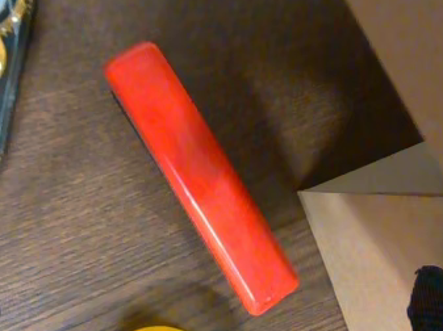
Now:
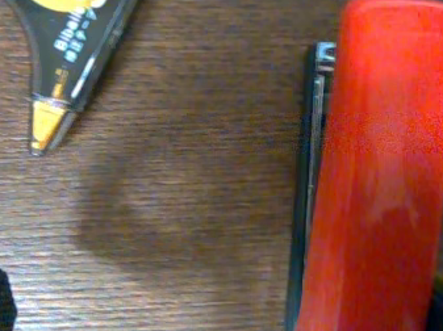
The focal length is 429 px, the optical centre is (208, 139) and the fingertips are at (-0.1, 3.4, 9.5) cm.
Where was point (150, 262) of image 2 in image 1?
[79, 237]
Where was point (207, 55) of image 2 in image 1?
[74, 96]
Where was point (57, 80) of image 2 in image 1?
out of view
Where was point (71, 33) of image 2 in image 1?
out of view
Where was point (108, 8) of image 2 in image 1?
[1, 84]
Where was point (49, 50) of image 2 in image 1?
out of view
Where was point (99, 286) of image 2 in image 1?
[49, 266]
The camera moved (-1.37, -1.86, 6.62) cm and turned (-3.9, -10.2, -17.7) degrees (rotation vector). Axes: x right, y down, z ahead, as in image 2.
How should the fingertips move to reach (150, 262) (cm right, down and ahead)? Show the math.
Match in image 1: (79, 237)
Lens distortion: small
Corrected for the turn = (79, 237) rotated by (3.9, 10.2, 17.7) degrees = (141, 174)
Parallax in y = 174 - 262 = -88 px
Pixels from centre = 174 - 139 = 35 px
Depth = (focal length · move down - pixels from centre · move ahead) / parallax = (429 · (-1.86) - 35 · 6.62) / (-88) = (-797.94 - 231.7) / (-88) = -1029.64 / (-88) = 11.7 cm
Right of the camera = (x - centre x) · depth / focal length = (150 - 208) · 11.7 / 429 = -1.6 cm
Down from the camera = (y - centre y) · depth / focal length = (262 - 139) · 11.7 / 429 = 3.4 cm
Offset = (right, down, depth) - fingertips = (-1.6, 3.4, 11.7) - (-0.1, 3.4, 9.5) = (-1.5, 0.0, 2.2) cm
If I closed now, would that point be between the fingertips? no
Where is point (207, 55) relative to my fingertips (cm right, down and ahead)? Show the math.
Match in image 1: (74, 96)
Lens distortion: small
Corrected for the turn = (74, 96) rotated by (3.9, 10.2, 17.7) degrees = (175, 42)
Parallax in x = 175 - 207 = -32 px
Pixels from centre = 175 - 208 = -33 px
Depth = (focal length · move right - pixels from centre · move ahead) / parallax = (429 · (-1.37) - (-33) · 6.62) / (-32) = (-587.73 - (-218.46)) / (-32) = -369.27 / (-32) = 11.5 cm
Right of the camera = (x - centre x) · depth / focal length = (207 - 208) · 11.5 / 429 = 0.0 cm
Down from the camera = (y - centre y) · depth / focal length = (55 - 139) · 11.5 / 429 = -2.3 cm
Offset = (right, down, depth) - fingertips = (0.0, -2.3, 11.5) - (-0.1, 3.4, 9.5) = (0.1, -5.7, 2.0) cm
If I closed now, would that point be between the fingertips? no
